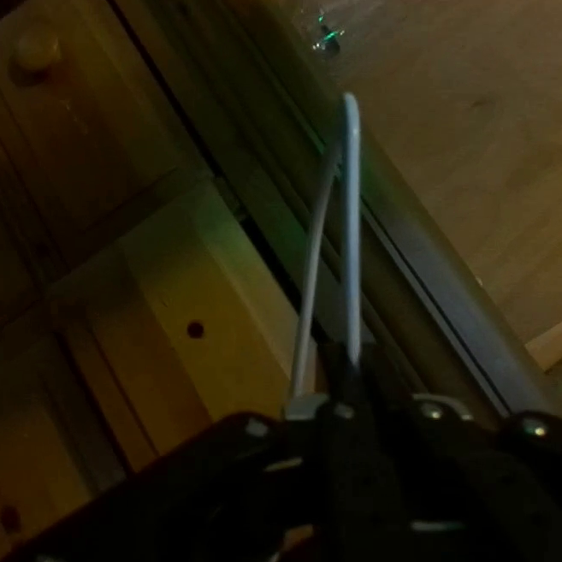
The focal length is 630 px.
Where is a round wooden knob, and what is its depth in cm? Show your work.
Location: (36, 44)
Opposite edges: (15, 62), (56, 37)
Size in the image = sqrt((56 - 15)^2 + (62 - 37)^2) = 48 px
Actual size: about 4.4 cm
Depth = focal length * actual size / size in the image = 630 * 4.4 / 48 = 57.8 cm
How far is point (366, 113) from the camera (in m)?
0.86
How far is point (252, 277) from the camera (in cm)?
42.7
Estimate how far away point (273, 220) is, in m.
0.51
